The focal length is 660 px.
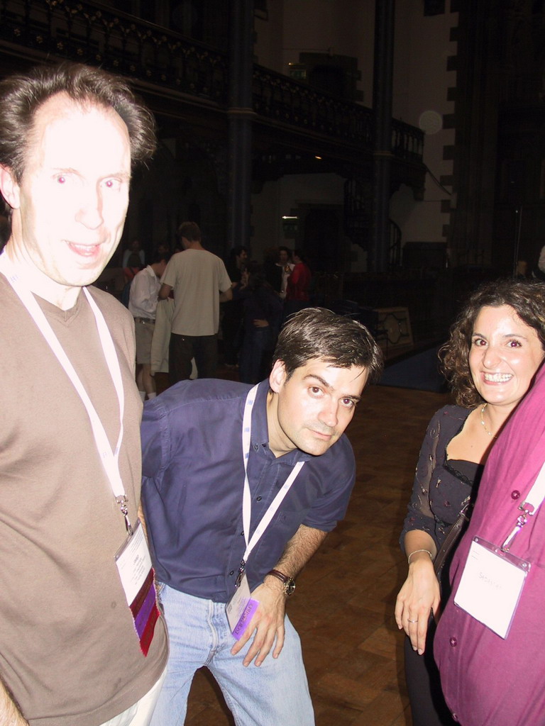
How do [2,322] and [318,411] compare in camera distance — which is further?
[318,411]

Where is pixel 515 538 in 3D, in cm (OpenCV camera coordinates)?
(44, 32, 119)

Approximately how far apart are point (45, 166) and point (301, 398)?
89cm

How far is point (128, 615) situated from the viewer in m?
1.28

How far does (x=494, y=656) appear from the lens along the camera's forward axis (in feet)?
3.97

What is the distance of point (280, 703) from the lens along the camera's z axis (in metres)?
1.76

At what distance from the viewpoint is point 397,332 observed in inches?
460

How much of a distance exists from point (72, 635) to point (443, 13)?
1714cm

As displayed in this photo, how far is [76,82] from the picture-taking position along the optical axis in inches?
48.1

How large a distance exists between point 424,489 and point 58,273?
133cm

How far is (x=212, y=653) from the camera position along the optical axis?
1794 mm

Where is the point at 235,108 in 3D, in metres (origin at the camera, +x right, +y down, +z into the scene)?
(-0.52, -3.63, 9.36)

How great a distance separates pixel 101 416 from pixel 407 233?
15562 mm

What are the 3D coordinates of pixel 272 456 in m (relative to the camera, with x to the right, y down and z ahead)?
(0.00, 0.26, 1.83)

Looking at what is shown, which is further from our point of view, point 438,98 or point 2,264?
point 438,98

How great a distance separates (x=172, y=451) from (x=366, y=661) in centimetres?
168

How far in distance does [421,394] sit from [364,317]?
1.93 meters

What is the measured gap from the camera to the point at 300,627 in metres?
3.12

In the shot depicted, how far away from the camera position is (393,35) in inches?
504

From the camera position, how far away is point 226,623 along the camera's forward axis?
1.79 metres

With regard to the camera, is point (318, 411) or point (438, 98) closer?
point (318, 411)

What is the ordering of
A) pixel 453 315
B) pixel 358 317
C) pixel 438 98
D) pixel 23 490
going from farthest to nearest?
pixel 438 98, pixel 453 315, pixel 358 317, pixel 23 490

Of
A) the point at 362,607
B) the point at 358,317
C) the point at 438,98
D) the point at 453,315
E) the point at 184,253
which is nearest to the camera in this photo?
the point at 362,607
